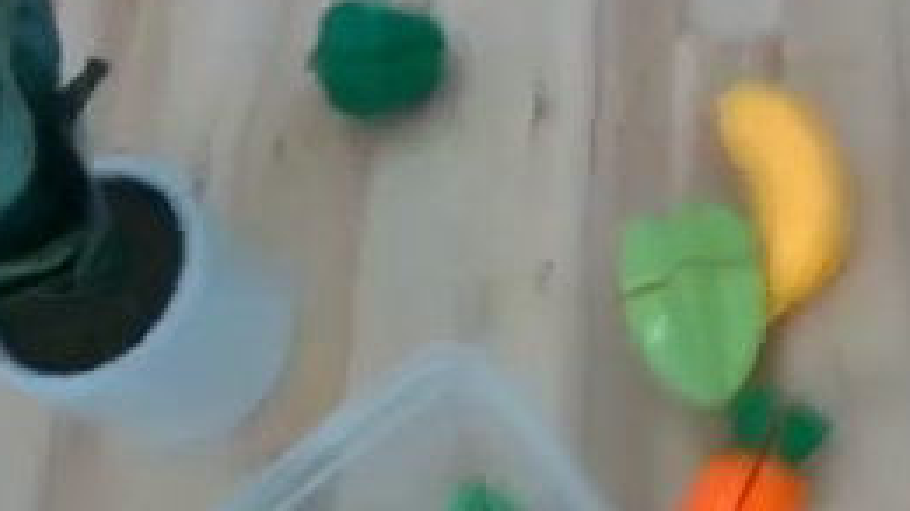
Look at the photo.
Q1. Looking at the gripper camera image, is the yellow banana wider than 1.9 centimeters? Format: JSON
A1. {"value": true}

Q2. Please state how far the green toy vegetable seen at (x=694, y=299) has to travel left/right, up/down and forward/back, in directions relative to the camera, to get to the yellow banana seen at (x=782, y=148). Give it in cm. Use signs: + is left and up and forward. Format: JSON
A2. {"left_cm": -3.4, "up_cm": 5.7, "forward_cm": 1.8}

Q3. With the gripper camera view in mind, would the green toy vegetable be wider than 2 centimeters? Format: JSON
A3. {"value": true}

